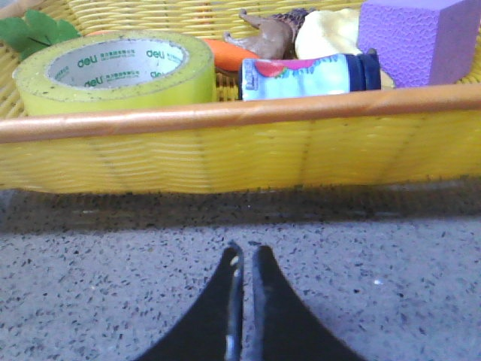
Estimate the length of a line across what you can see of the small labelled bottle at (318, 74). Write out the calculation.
Real span ≈ 8.3 cm
Edges: (238, 80), (380, 70)
Span in pixels = √((380 - 238)² + (80 - 70)²) = 142 px
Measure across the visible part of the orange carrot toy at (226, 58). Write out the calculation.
Real span ≈ 2.2 cm
Edges: (222, 70), (232, 44)
Span in pixels = √((232 - 222)² + (70 - 44)²) = 28 px
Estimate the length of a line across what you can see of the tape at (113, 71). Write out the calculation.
Real span ≈ 11.0 cm
Edges: (13, 77), (213, 64)
Span in pixels = √((213 - 13)² + (77 - 64)²) = 200 px
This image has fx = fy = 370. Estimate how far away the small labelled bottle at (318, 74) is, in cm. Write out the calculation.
Depth = focal length × real span / span in pixels = 370 × 8.3 / 142 = 21.6 cm
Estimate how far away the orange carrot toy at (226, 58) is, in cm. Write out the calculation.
Depth = focal length × real span / span in pixels = 370 × 2.2 / 28 = 29.1 cm
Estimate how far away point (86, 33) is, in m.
0.369
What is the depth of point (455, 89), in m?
0.136
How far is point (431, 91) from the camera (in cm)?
13.7
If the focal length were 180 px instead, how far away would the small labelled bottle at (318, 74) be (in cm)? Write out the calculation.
Depth = focal length × real span / span in pixels = 180 × 8.3 / 142 = 10.5 cm
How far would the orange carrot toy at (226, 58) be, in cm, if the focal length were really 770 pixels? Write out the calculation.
Depth = focal length × real span / span in pixels = 770 × 2.2 / 28 = 60.5 cm
